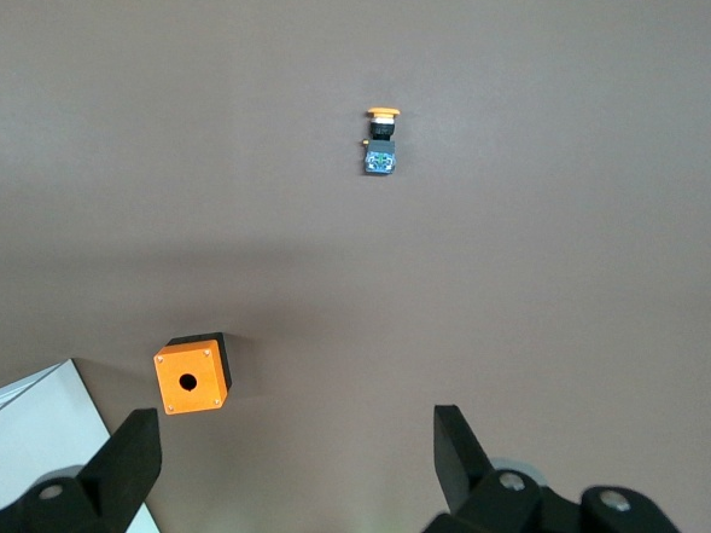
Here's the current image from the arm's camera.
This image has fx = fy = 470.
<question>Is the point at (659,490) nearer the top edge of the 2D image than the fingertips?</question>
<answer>no</answer>
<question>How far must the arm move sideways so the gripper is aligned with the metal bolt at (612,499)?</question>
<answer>right: 2.7 inches</answer>
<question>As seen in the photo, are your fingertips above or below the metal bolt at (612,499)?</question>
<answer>above</answer>
